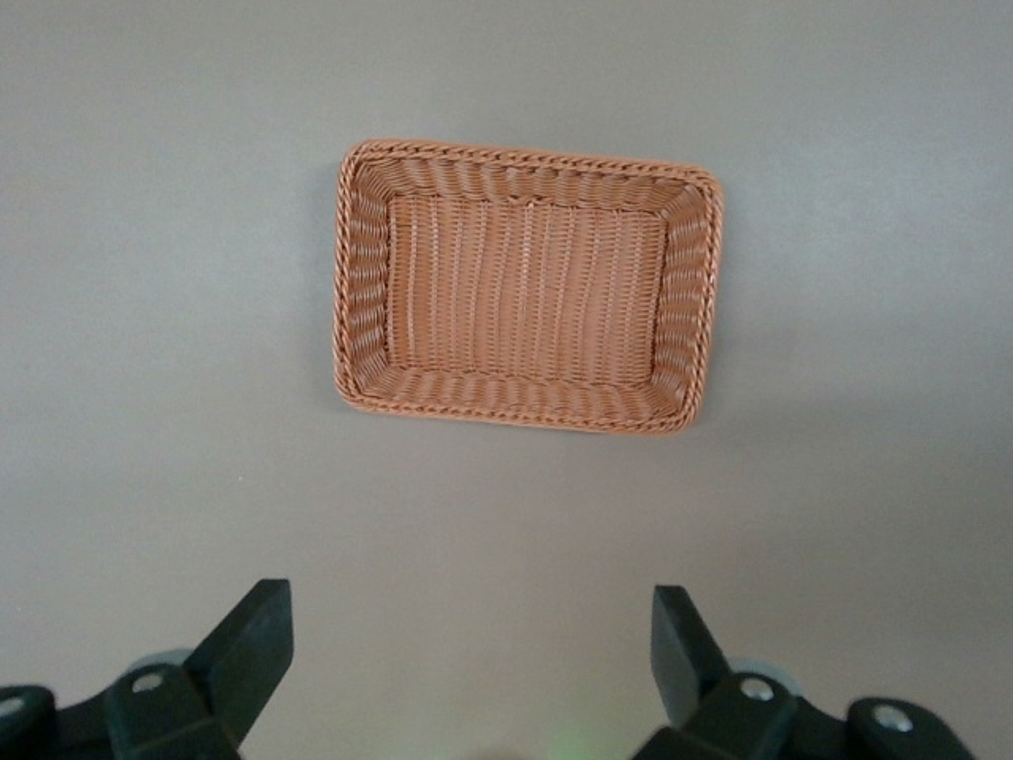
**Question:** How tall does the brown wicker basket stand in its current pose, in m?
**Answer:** approx. 0.067 m

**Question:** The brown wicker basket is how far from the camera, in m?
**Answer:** approx. 0.618 m

